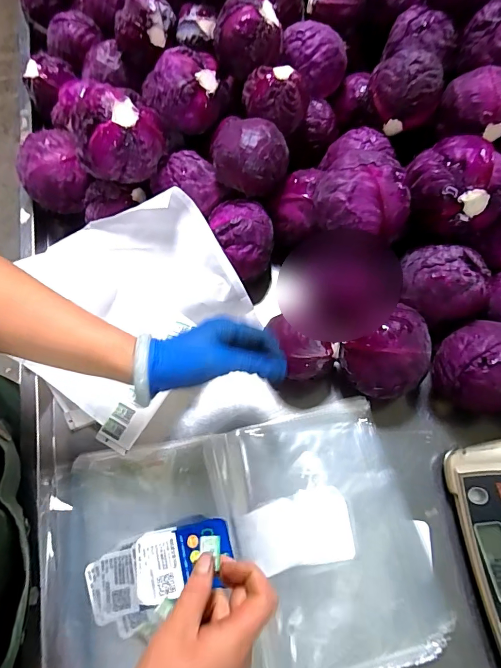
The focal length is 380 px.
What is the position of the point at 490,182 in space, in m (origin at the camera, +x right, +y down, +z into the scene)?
(0.258, -0.162, 0.406)

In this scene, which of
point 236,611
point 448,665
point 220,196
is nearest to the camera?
point 236,611

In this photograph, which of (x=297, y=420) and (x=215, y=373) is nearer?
(x=215, y=373)

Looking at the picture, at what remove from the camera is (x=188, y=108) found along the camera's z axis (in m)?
0.530

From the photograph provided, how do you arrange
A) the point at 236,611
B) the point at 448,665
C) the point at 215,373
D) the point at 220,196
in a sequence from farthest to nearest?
the point at 220,196, the point at 448,665, the point at 215,373, the point at 236,611

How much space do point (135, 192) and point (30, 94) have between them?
326 millimetres

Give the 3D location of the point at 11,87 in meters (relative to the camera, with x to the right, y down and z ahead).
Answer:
(-1.075, -1.112, 1.719)

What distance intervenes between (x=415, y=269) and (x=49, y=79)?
0.658 m

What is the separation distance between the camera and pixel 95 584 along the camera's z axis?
421 millimetres

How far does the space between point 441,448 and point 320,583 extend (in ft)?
0.705

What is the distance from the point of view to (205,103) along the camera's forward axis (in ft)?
1.754

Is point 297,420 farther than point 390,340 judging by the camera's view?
Yes

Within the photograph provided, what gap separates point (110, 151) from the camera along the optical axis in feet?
1.546

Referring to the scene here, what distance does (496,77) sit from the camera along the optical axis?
45.6 centimetres

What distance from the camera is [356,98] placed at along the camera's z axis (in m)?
0.583

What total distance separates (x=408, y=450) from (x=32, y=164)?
62.4 cm

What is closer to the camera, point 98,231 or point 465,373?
point 465,373

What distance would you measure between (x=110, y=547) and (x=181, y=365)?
0.244 m

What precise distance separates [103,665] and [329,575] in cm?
24.4

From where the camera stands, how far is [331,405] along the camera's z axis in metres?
0.490

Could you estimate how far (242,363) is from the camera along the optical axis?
1.157 feet

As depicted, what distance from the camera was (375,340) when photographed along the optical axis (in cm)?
42.4

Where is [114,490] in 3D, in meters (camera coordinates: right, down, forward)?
(-0.160, 0.184, 0.459)
